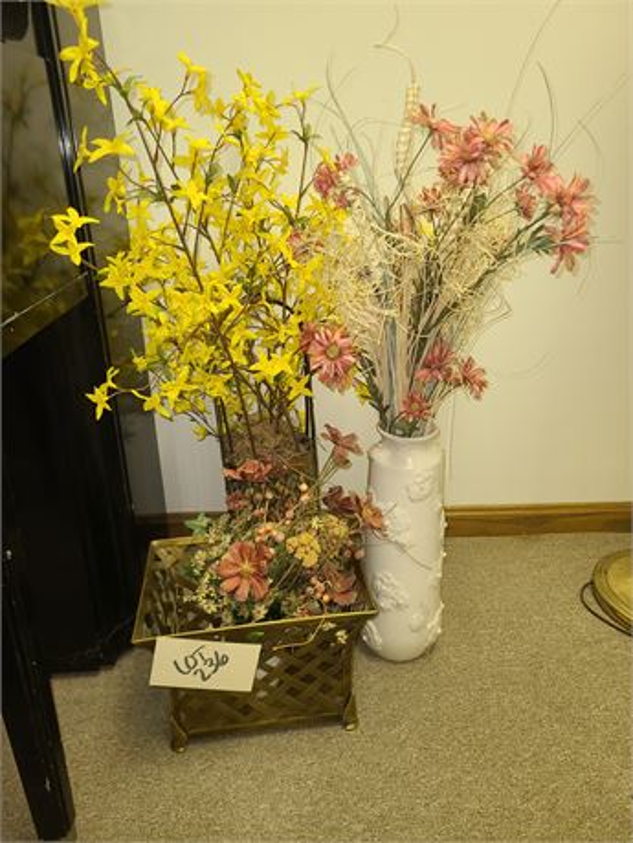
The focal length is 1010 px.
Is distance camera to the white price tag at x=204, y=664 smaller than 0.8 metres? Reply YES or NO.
NO.
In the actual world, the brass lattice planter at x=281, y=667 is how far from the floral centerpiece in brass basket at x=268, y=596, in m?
Approx. 0.09 metres.
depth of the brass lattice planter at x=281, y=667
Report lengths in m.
Approx. 1.26 metres.
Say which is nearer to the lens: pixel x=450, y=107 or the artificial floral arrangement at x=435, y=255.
The artificial floral arrangement at x=435, y=255.
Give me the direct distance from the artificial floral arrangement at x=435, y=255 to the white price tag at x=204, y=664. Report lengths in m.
Approx. 0.55 metres.
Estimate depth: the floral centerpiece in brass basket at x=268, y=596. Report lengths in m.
Approx. 1.25 metres.
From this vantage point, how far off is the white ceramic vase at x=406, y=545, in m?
Approx. 1.33 metres.
